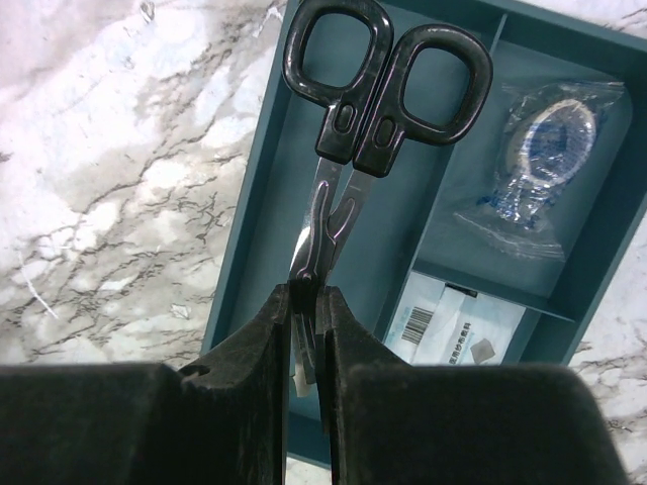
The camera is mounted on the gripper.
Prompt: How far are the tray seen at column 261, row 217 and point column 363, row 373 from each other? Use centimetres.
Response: 16.6 centimetres

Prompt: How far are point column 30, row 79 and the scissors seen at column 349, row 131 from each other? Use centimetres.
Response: 16.8 centimetres

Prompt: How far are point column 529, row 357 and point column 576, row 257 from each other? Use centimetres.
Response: 5.3 centimetres

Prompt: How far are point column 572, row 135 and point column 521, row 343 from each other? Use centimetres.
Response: 10.0 centimetres

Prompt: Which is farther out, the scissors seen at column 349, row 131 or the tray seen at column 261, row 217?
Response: the tray

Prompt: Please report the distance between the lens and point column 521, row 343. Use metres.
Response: 0.196 metres

